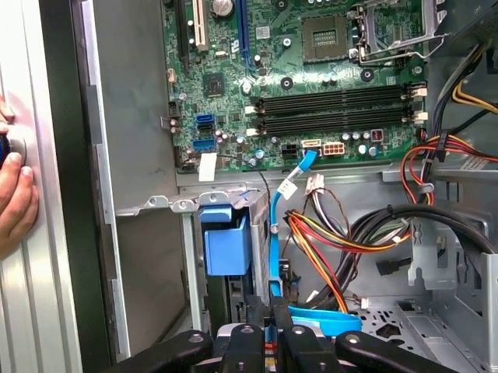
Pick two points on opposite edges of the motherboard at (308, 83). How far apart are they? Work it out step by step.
Actual size ≈ 24.1 cm
Edges: (168, 86), (424, 82)
Size in the image = √((424 - 168)² + (86 - 82)²) = 256 px
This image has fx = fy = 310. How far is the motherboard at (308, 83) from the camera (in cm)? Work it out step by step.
Depth = focal length × actual size / size in the image = 310 × 24.1 / 256 = 29.2 cm
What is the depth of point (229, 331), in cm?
11.6
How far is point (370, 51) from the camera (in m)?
0.277
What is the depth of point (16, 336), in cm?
38.3
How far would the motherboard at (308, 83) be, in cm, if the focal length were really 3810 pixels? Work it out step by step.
Depth = focal length × actual size / size in the image = 3810 × 24.1 / 256 = 358.7 cm
